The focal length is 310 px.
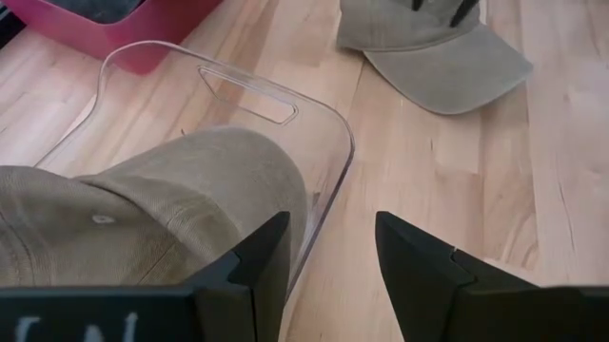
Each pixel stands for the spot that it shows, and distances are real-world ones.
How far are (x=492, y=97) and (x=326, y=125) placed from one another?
0.176 metres

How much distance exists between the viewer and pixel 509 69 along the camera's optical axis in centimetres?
32.6

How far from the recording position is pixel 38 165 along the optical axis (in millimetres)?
276

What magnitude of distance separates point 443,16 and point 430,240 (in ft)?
1.092

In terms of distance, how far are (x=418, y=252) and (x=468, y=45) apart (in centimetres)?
34.2

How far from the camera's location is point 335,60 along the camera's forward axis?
1.157ft

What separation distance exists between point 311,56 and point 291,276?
24.4 centimetres

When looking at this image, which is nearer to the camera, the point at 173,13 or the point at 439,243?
the point at 439,243

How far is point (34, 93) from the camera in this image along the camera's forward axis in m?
0.313

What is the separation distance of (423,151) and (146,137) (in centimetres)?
27.0

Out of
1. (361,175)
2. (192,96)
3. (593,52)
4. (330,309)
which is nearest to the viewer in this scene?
(330,309)

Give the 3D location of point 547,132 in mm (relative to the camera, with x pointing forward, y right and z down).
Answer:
(319, 252, -44)

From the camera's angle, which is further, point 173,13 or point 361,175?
point 173,13

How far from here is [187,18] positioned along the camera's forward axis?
1.135ft

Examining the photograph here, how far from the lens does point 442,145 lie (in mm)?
305

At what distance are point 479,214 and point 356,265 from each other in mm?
123

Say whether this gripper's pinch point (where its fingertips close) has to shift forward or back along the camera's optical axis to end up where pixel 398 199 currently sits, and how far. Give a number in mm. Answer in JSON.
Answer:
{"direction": "forward", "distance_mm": 168}

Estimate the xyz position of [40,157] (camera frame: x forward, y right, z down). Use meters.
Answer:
(0.281, -0.246, -0.016)

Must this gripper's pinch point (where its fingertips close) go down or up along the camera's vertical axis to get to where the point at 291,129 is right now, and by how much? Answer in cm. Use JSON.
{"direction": "up", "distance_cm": 6.3}

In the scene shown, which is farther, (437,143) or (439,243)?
(437,143)

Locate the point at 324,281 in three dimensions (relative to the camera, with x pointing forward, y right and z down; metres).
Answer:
(0.242, 0.013, 0.085)

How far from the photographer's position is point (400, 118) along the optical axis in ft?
1.045

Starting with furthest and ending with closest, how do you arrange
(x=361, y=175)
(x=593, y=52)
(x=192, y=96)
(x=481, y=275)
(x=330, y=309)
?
(x=593, y=52) > (x=192, y=96) > (x=361, y=175) > (x=330, y=309) > (x=481, y=275)

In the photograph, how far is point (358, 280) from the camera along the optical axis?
244 mm

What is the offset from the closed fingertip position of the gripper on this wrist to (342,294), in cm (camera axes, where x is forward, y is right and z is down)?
(12.9, 1.7, 7.4)

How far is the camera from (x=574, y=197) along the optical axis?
286mm

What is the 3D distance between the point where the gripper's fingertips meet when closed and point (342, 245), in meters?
0.153
